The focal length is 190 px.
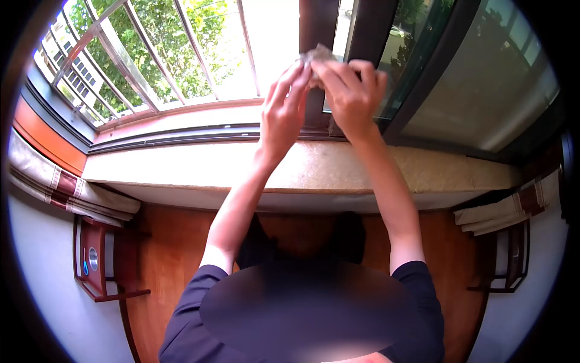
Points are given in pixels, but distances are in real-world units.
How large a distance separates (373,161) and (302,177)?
16.8 cm

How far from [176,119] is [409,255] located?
750 mm

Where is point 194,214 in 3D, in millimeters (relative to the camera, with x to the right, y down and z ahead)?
(-593, 227, 1020)

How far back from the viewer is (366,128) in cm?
28.9

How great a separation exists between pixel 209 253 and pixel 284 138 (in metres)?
0.270

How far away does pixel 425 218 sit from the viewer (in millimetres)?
841

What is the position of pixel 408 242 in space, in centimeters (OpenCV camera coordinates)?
(22.7, 12.4, 29.0)

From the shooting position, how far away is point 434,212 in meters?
0.836

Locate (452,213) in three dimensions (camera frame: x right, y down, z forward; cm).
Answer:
(98.6, 22.0, 79.3)

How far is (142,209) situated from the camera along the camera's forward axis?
2.951 ft

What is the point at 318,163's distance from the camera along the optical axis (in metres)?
0.438

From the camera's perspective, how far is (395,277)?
0.250 meters

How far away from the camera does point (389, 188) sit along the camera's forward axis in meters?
0.319

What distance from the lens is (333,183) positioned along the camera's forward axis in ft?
1.370

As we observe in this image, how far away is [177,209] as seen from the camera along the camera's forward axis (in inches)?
38.62
